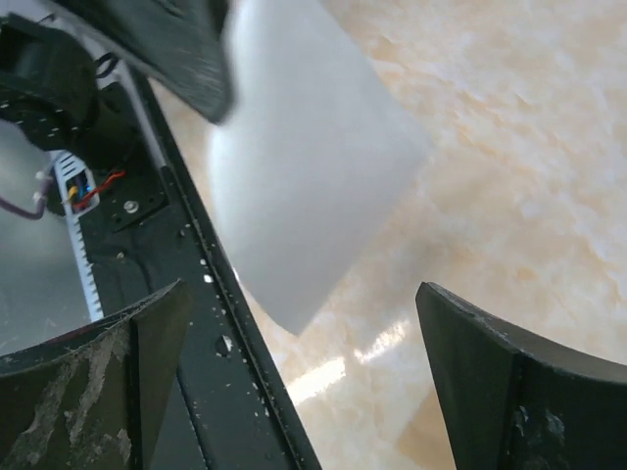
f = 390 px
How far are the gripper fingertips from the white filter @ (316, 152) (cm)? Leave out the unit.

5.5

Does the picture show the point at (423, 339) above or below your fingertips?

below

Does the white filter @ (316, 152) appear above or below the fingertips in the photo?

above

